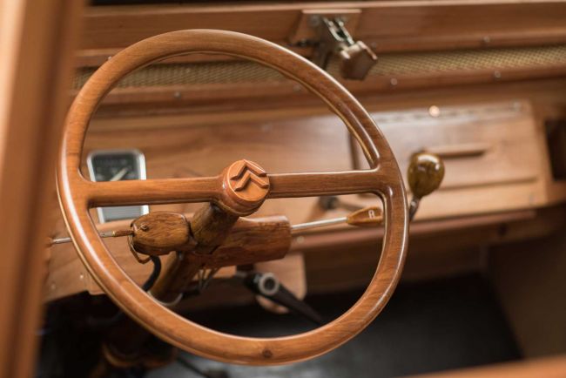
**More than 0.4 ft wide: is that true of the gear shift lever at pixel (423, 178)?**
nope

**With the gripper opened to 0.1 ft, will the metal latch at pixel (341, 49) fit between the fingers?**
nope

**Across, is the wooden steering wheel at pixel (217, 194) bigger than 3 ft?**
nope

